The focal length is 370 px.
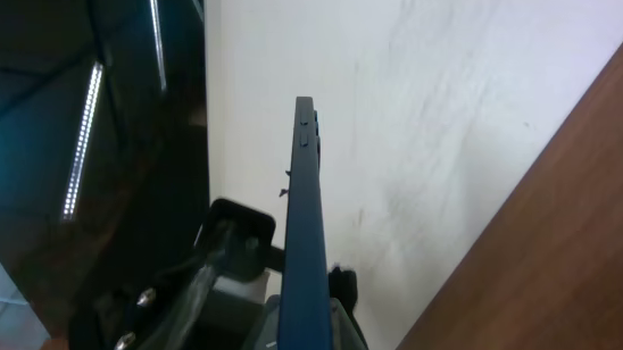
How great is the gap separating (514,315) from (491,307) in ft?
0.150

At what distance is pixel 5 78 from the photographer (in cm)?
55.7

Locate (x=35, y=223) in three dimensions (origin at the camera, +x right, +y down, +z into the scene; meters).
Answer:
(-0.595, 0.104, 0.790)

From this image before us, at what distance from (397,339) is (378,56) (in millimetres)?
591

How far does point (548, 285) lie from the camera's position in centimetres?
37.0

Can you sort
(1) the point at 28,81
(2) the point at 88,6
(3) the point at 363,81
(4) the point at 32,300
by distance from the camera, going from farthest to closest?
(4) the point at 32,300, (1) the point at 28,81, (2) the point at 88,6, (3) the point at 363,81

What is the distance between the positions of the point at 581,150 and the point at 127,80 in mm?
578

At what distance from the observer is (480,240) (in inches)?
20.37

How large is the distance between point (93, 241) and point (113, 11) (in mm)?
542

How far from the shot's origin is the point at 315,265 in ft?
0.270

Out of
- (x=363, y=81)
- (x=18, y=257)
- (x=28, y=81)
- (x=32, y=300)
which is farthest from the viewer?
(x=32, y=300)

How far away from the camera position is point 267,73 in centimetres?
39.6

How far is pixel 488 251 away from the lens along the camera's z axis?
1.617 ft

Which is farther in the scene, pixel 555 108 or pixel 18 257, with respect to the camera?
pixel 18 257

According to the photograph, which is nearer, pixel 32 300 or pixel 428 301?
pixel 428 301

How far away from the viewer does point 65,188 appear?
0.707m

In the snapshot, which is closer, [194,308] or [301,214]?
[301,214]

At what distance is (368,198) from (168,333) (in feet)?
1.268

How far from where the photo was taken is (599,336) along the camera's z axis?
11.91 inches

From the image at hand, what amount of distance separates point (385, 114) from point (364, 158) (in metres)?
0.066

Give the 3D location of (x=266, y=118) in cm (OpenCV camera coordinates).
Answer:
(-5.2, -6.6, 43.3)

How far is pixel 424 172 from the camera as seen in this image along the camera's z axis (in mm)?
457

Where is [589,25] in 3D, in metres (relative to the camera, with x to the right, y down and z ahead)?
(0.251, -0.135, 0.330)
